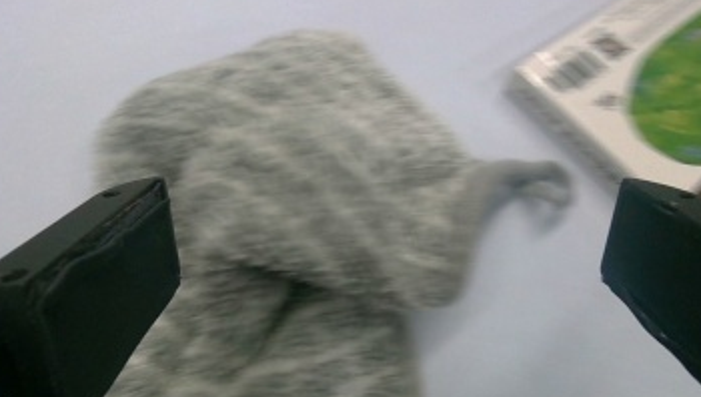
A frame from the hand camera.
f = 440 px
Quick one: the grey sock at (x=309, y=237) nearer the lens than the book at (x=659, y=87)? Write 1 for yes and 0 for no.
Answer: 1
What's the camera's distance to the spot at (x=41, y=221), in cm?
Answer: 18.3 cm
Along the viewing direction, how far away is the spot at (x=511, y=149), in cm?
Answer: 20.0 cm
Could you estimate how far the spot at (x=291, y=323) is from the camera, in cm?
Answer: 16.2 cm
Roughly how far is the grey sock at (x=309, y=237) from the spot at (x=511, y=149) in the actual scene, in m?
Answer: 0.107 m
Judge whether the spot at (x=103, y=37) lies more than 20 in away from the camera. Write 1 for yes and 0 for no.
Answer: 0
